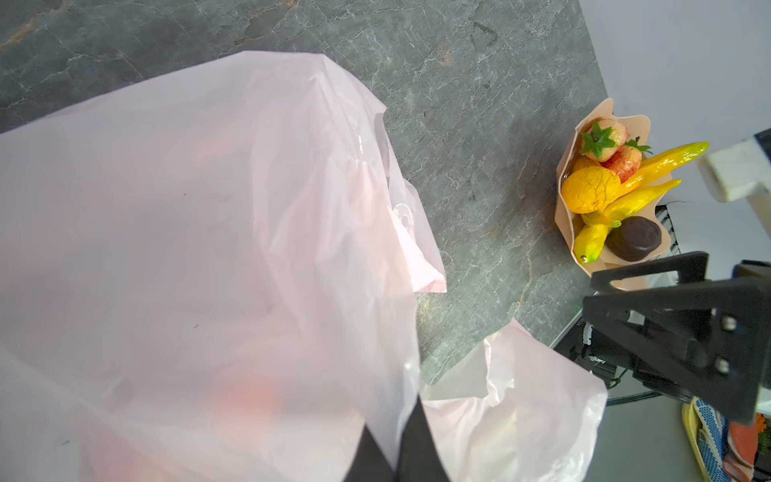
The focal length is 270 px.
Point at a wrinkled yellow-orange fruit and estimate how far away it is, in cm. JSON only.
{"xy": [590, 190], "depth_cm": 36.6}
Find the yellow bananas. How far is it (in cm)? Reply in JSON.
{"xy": [663, 161], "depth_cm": 39.7}
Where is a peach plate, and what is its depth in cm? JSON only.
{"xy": [602, 109], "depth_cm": 36.2}
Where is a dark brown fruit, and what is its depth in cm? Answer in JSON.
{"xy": [633, 238], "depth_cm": 38.3}
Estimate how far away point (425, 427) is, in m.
0.067
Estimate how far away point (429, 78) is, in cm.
32.8
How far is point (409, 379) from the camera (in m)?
0.075
